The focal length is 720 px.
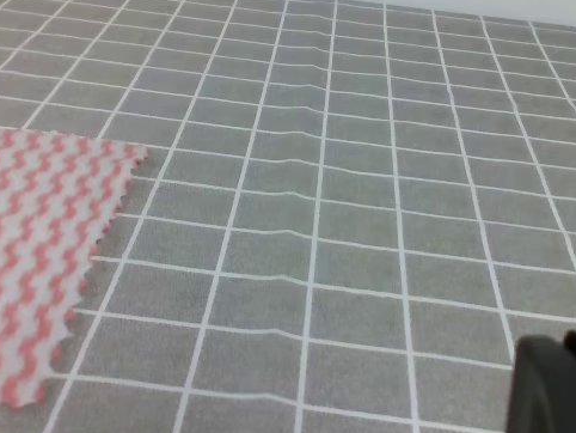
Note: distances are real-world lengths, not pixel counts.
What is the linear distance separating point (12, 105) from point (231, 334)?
243mm

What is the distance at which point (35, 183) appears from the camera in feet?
1.286

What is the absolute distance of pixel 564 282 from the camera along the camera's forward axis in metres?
0.366

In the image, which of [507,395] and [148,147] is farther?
[148,147]

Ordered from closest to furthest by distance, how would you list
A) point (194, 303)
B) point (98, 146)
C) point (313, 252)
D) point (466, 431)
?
point (466, 431), point (194, 303), point (313, 252), point (98, 146)

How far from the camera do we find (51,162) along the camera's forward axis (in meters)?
0.411

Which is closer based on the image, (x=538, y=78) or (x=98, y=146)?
(x=98, y=146)

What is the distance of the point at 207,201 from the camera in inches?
15.52

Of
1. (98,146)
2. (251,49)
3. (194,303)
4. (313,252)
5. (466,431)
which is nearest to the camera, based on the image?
(466,431)

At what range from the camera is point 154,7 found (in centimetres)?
63.1

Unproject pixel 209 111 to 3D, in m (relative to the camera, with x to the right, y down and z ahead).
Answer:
(-0.052, -0.069, 0.481)

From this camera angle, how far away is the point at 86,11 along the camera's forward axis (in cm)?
60.8

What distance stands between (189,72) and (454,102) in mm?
193

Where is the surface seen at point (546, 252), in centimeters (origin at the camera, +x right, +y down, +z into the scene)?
(13.6, 1.9, 38.6)

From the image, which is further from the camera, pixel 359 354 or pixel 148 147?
pixel 148 147

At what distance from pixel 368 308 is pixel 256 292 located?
5.2 centimetres

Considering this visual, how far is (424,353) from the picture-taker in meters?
0.314

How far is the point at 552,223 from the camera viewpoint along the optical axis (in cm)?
41.0

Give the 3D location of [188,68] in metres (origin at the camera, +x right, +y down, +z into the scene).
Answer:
(-0.073, -0.108, 0.535)

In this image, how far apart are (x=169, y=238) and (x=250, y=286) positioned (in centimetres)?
5.3

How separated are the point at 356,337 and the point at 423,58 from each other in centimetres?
34.1

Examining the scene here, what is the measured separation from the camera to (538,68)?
59.9 cm

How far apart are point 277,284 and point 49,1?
0.396 meters
